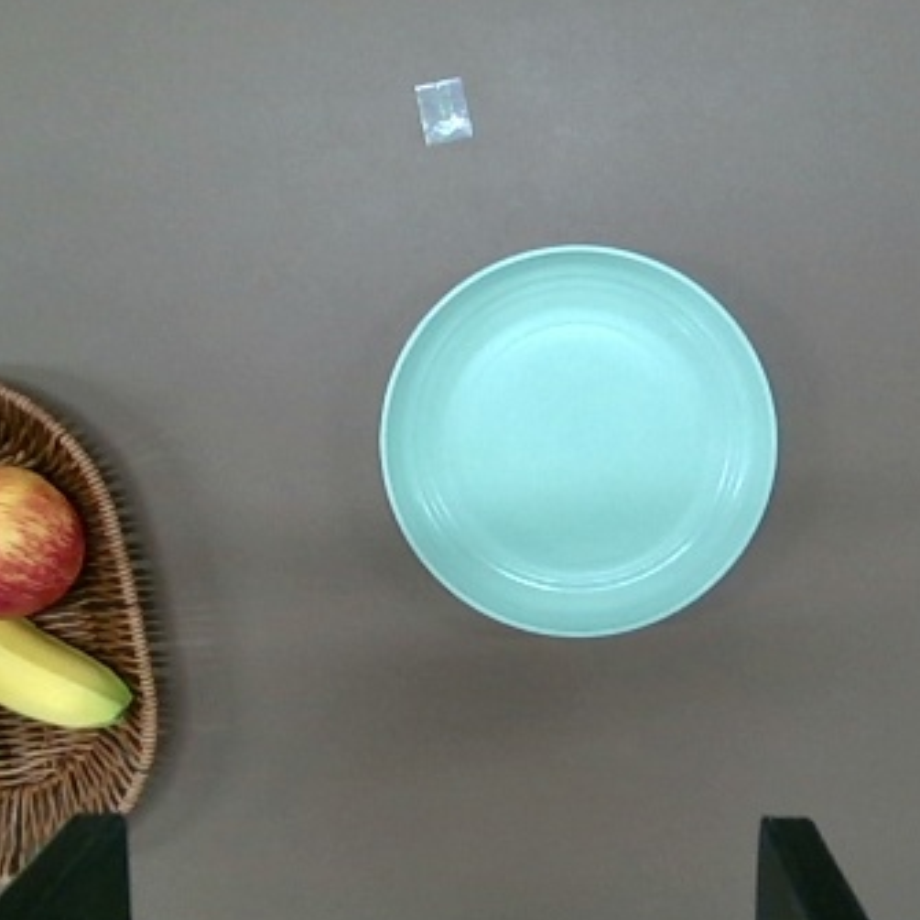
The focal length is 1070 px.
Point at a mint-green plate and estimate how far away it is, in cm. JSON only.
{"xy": [580, 440], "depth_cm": 55.0}
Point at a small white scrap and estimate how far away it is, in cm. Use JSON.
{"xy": [440, 97], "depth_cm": 53.3}
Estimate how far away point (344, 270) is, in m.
0.546
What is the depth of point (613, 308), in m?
0.539
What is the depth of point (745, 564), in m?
0.561
